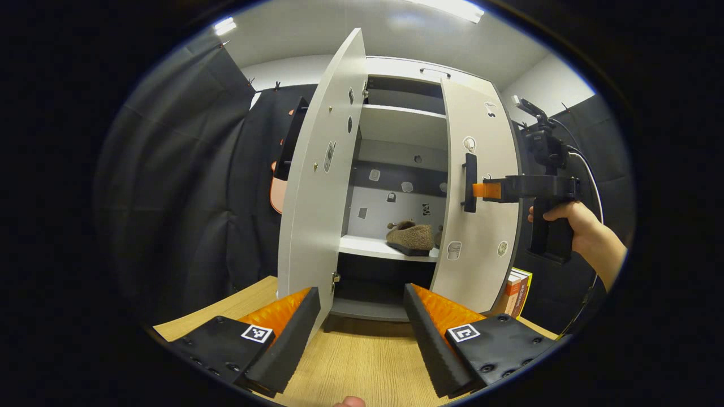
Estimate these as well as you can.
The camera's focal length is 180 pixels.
(1) I'd like to know which is nearer the camera: pixel [358, 234] or the brown fuzzy shoe at [411, 235].
Solution: brown fuzzy shoe at [411, 235]
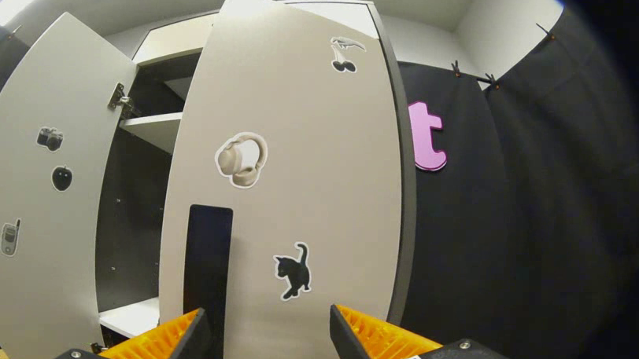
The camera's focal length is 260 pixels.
(2) I'd like to know which is nearer the camera: pixel [165, 108] or pixel [271, 151].
Solution: pixel [271, 151]
